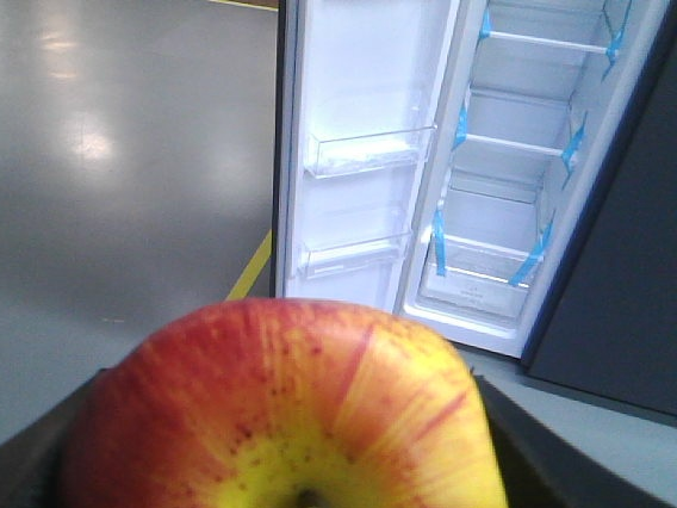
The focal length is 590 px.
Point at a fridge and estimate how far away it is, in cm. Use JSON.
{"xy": [455, 134], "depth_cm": 146.4}
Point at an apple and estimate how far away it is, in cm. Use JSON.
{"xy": [273, 435], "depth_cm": 8.3}
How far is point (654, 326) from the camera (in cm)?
142.7
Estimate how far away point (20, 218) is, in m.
2.195
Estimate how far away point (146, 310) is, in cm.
184.0
